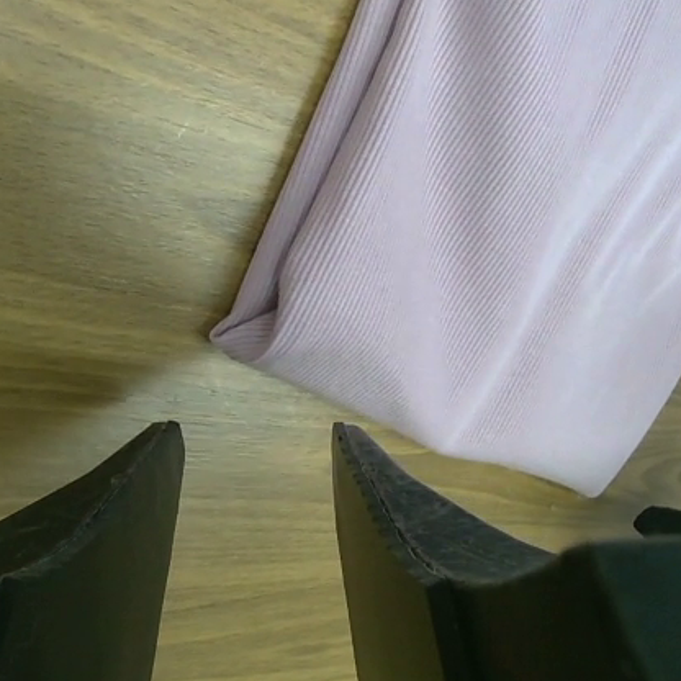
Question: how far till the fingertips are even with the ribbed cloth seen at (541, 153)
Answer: 7.7 centimetres

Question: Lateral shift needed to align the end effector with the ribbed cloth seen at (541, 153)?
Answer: Right: 7.9 centimetres

